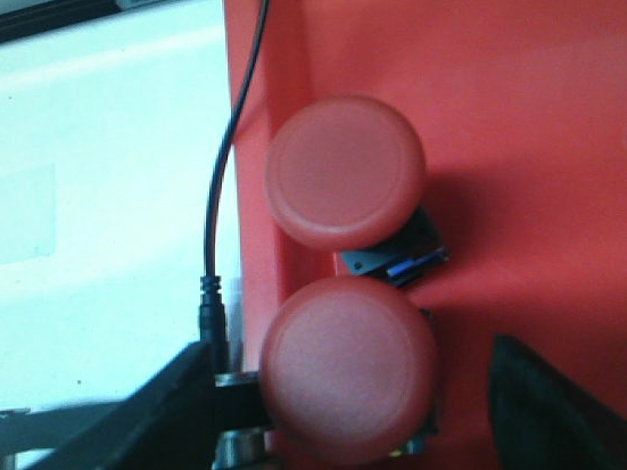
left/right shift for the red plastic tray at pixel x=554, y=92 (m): right 0.070
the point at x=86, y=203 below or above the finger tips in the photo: above
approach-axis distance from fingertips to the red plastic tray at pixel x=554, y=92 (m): 0.109
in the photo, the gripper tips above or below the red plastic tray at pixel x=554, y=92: below
